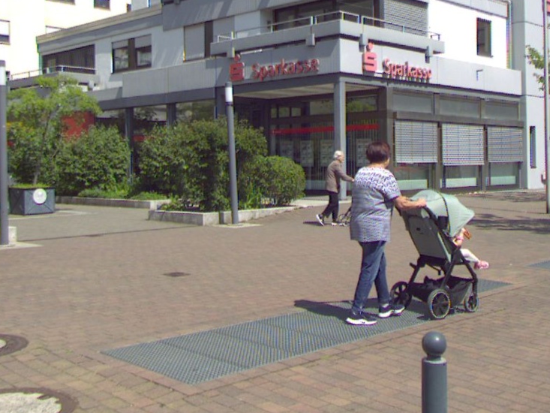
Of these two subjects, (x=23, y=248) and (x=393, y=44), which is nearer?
(x=23, y=248)

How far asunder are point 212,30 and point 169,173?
656cm

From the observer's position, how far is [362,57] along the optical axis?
21.2 meters

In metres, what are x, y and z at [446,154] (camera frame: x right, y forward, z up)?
(5.58, 24.60, 1.68)

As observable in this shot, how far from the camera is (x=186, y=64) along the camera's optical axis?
81.9ft

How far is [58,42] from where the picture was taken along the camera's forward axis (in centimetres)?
3415

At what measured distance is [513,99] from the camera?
92.5 feet

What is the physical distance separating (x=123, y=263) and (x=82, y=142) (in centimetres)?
1733

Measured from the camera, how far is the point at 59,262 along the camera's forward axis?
9.83 meters

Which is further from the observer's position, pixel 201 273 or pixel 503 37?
pixel 503 37

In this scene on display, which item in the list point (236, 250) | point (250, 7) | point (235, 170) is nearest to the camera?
point (236, 250)

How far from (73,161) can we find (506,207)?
14.5 metres

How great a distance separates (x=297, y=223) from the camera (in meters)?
16.0

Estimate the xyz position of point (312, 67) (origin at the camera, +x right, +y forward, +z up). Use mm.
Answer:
(1054, 21122, 3841)

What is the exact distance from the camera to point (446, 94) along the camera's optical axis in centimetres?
2481

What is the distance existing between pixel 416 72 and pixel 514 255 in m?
13.1

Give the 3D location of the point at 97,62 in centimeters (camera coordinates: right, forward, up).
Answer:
(-783, 3209, 607)

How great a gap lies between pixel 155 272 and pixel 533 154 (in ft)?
75.6

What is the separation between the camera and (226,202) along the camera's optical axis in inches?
685

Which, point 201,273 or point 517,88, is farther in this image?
point 517,88

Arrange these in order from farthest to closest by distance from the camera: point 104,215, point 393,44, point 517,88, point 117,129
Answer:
point 117,129, point 517,88, point 393,44, point 104,215

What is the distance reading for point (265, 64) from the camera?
22.4 meters

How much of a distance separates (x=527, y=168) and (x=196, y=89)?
1313 centimetres
